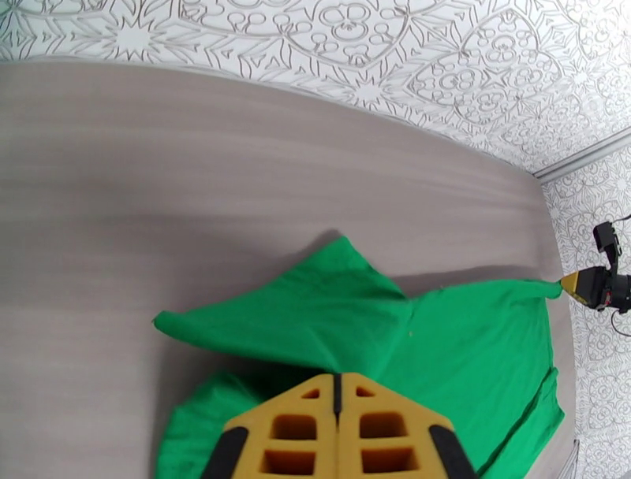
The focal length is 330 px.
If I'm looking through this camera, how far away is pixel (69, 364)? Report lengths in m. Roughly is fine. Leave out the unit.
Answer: 0.12
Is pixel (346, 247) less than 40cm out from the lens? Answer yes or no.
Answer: Yes
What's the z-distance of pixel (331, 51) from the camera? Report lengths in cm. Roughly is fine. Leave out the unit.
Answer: 26
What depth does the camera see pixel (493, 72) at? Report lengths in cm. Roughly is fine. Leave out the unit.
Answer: 30
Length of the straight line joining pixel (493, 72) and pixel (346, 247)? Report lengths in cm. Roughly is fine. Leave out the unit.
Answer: 26
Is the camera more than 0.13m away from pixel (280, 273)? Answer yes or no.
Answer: Yes
